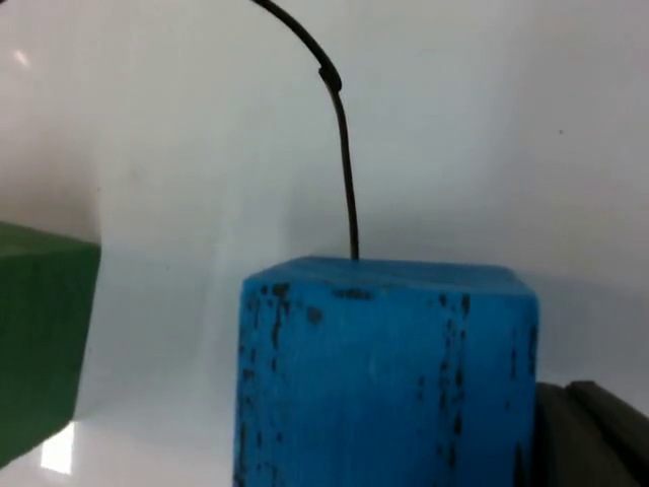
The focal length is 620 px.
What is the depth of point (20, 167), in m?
0.165
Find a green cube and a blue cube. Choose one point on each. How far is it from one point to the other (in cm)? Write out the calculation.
Green cube: at (41, 336), depth ≈ 14.2 cm
Blue cube: at (385, 376), depth ≈ 10.1 cm
Difference across the image ≈ 7.4 cm
Depth difference = 14.2 - 10.1 = 4.1 cm
Straight-line distance = √(difference across the image² + depth difference²) = √(7.4² + 4.1²) = 8.5 cm
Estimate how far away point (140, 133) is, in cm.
15.9
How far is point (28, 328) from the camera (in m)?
0.137
